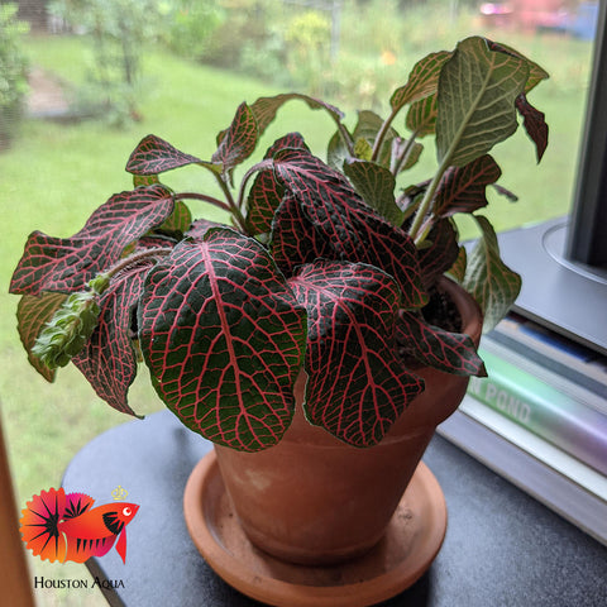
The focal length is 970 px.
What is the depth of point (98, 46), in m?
0.701
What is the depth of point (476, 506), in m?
0.676
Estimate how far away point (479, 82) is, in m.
0.528
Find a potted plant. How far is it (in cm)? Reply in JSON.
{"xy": [300, 295], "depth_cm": 47.5}
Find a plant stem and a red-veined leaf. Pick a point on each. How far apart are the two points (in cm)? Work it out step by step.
Plant stem: pixel (428, 201), depth ≈ 58.2 cm
Red-veined leaf: pixel (224, 340), depth ≈ 44.6 cm
Difference across the image ≈ 13.5 cm
Depth difference = 58.2 − 44.6 = 13.6 cm
Distance = √(difference across the image² + depth difference²) = √(13.5² + 13.6²) = 19.2 cm
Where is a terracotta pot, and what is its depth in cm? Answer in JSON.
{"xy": [339, 476], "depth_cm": 54.3}
